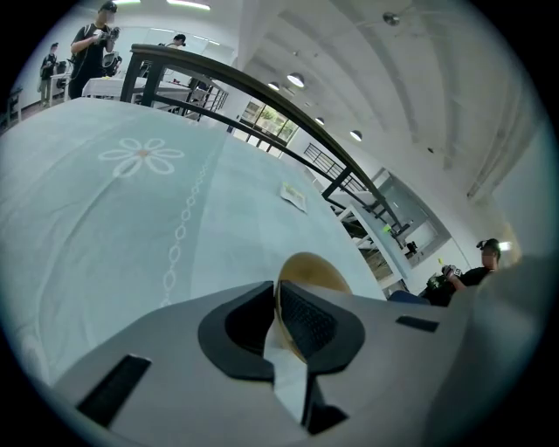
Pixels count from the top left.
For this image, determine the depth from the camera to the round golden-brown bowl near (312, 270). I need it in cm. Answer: approx. 13.9cm
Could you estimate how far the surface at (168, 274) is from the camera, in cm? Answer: approx. 9.4cm
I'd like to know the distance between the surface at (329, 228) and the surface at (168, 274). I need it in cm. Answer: approx. 36.8cm
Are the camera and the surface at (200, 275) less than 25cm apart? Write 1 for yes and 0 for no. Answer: 1
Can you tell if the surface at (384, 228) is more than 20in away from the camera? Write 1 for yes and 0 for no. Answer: 1
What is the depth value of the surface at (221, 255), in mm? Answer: approx. 140mm
